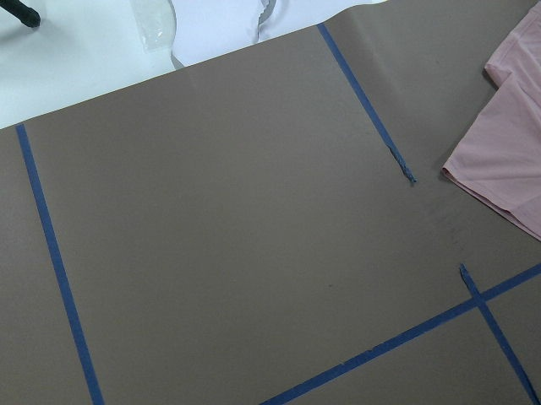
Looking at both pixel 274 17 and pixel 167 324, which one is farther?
pixel 274 17

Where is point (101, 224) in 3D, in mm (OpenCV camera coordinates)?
(-187, 22, 434)

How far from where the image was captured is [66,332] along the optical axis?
0.398 m

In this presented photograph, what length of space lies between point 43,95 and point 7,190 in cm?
21.1

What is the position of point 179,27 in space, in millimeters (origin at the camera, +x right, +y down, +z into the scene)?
(-149, -291, 643)

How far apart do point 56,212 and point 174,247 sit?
13.8cm

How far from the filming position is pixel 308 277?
429 mm

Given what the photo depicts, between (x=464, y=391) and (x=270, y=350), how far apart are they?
0.203 meters

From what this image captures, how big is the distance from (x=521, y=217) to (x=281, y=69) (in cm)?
34.6

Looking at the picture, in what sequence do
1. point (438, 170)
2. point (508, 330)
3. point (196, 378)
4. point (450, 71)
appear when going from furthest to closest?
point (450, 71) → point (438, 170) → point (508, 330) → point (196, 378)

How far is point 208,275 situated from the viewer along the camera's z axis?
42.4cm

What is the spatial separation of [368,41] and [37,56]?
499 millimetres

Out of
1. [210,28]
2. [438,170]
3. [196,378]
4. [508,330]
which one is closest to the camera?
[196,378]

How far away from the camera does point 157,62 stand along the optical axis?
2.035 ft

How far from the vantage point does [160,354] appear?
39.7 cm

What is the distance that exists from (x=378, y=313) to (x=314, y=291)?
72mm

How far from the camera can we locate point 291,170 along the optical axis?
18.44 inches

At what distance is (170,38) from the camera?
25.06 inches

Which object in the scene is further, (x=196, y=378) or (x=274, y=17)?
(x=274, y=17)

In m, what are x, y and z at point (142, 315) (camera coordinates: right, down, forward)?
(-0.133, 0.115, 0.408)

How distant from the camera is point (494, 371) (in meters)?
0.409

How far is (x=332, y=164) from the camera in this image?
47.4cm

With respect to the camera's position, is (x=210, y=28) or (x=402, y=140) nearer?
(x=402, y=140)
